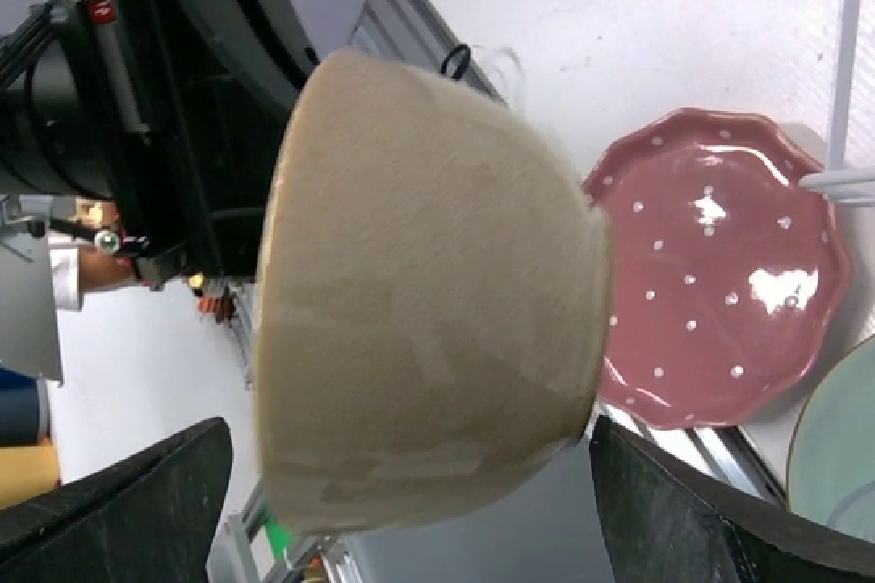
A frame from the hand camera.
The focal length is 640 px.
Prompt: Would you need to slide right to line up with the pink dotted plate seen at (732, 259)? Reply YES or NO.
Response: YES

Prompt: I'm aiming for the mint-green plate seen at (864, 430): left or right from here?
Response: Right

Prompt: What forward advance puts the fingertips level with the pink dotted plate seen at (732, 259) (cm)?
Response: 20.5 cm

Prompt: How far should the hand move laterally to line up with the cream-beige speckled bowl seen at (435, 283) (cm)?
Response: 0.6 cm right

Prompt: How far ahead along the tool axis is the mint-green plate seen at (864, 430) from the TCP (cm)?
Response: 9.7 cm

